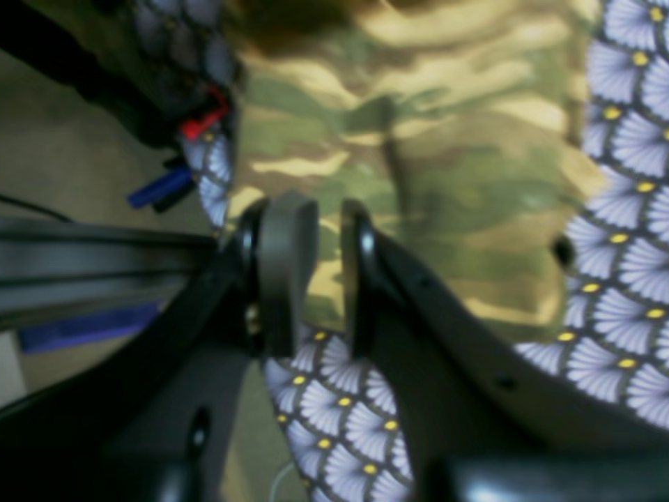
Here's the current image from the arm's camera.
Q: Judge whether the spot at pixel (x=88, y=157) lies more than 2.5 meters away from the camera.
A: no
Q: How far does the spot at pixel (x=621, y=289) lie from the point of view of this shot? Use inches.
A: about 7.6 inches
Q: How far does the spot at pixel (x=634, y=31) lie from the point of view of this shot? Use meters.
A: about 0.189 meters
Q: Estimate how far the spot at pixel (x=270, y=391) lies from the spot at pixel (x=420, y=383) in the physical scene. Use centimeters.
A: about 16.5 centimeters
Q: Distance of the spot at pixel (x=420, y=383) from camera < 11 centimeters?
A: yes
